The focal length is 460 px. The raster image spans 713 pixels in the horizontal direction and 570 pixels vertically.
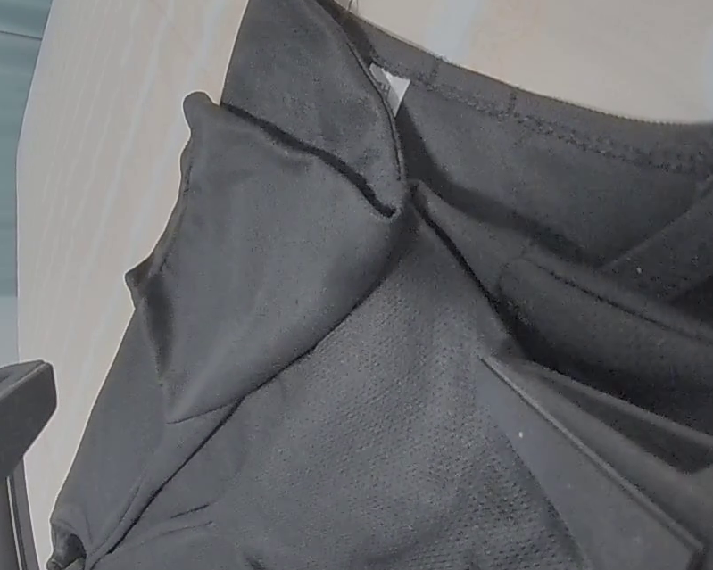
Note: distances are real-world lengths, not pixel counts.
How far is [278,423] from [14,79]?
5.881 feet

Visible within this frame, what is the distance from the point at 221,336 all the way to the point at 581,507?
0.15 meters

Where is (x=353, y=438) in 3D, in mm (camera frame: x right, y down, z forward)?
(0, 46, 143)

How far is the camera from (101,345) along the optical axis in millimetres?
378

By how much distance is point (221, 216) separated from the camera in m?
0.20

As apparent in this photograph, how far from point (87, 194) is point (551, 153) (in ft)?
1.51

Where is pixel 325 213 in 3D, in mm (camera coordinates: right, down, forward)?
(-9, -22, 145)

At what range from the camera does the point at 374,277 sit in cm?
13.4

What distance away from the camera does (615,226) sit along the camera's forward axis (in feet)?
0.30

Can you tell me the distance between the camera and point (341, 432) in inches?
5.78

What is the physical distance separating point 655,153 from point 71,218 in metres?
0.56

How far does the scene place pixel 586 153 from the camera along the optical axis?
0.326 feet

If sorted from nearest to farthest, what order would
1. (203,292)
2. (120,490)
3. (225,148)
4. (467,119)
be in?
(467,119), (225,148), (203,292), (120,490)

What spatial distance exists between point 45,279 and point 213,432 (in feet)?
1.88

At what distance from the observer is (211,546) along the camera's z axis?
212 millimetres

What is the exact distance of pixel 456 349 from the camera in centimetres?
11.8

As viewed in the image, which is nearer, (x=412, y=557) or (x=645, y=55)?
(x=645, y=55)

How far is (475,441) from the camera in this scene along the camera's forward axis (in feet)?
0.38

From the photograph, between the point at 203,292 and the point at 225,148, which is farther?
the point at 203,292

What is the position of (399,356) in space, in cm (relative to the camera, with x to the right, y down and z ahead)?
(1.2, 1.9, 13.1)

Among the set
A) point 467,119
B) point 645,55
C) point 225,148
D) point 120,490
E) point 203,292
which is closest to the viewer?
point 645,55

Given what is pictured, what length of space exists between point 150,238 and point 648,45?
28.2 cm

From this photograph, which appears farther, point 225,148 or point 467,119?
point 225,148
